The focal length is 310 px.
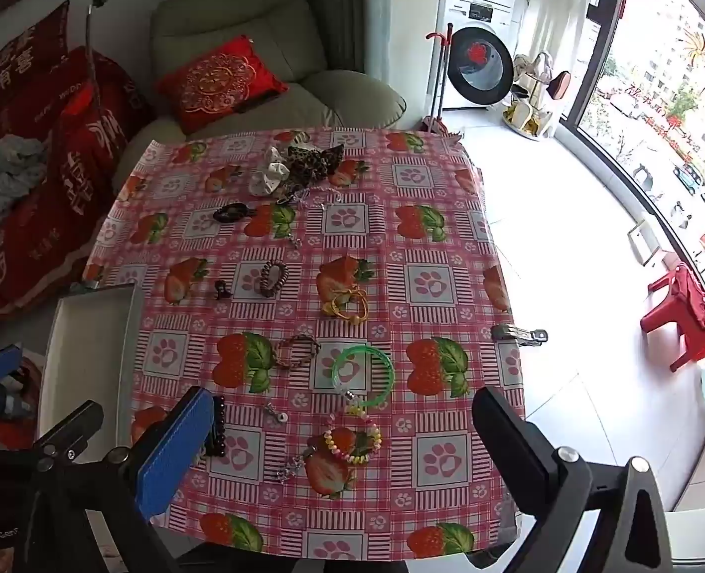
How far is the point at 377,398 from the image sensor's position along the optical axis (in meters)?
0.35

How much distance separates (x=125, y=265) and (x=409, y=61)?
52.09 inches

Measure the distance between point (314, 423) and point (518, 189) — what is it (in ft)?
5.43

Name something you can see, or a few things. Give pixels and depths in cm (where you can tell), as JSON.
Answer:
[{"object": "strawberry tablecloth", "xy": [440, 281], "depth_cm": 44.4}, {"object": "pastel bead bracelet", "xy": [352, 442]}]

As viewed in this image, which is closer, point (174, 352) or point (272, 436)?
point (272, 436)

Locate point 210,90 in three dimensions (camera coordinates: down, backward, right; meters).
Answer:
(-0.733, -0.875, -0.514)

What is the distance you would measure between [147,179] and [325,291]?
0.55 m

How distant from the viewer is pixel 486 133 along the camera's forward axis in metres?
1.73

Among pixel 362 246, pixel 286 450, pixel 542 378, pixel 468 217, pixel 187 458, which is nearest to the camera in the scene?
pixel 187 458

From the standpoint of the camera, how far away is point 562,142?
5.762ft

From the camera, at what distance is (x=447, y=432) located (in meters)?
0.34

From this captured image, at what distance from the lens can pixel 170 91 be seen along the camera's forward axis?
0.87 metres

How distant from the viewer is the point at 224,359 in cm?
37.7

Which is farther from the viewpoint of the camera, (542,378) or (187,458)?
(542,378)

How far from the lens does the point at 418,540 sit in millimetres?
263

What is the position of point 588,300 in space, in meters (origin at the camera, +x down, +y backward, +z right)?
(0.050, -1.139, 1.121)

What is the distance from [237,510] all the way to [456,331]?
0.37m

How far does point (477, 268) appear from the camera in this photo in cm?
45.9
